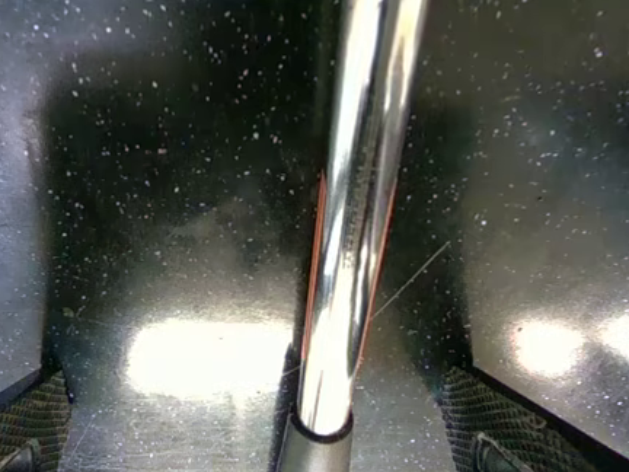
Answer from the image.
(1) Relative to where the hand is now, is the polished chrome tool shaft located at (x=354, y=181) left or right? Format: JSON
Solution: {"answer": "right"}
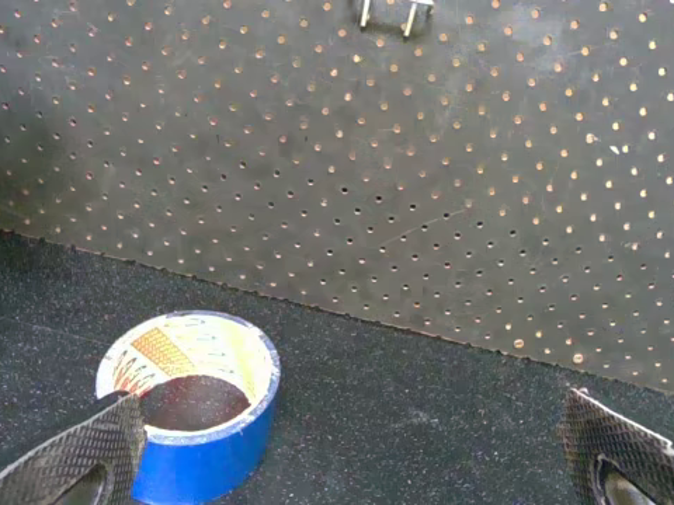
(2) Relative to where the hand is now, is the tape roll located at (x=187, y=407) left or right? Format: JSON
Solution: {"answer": "left"}
